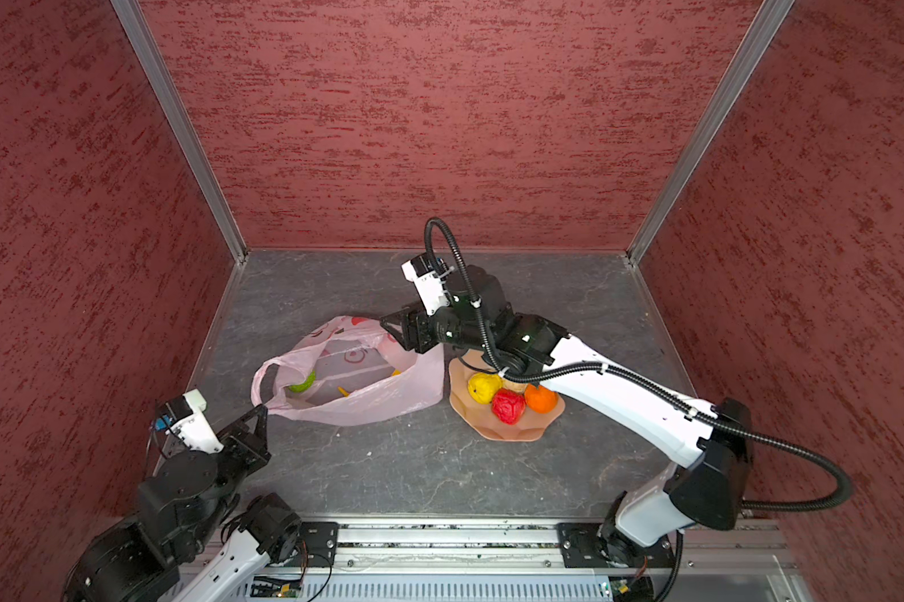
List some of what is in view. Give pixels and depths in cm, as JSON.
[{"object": "white slotted cable duct", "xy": [419, 593], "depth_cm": 71.5}]
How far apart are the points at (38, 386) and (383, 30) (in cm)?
83.2
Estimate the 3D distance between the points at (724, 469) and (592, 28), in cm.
79.1
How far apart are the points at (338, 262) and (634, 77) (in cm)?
85.5
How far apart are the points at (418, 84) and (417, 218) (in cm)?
37.4
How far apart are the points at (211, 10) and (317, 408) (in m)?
0.77
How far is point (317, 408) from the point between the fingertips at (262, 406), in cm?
10.3
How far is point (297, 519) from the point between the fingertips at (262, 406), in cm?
19.9
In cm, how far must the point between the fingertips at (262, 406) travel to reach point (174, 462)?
20.0
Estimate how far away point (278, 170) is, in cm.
105.7
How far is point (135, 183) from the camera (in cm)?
82.0
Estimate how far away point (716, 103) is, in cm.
90.4
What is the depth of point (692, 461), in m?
0.44
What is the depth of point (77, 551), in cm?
68.2
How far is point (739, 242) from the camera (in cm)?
87.7
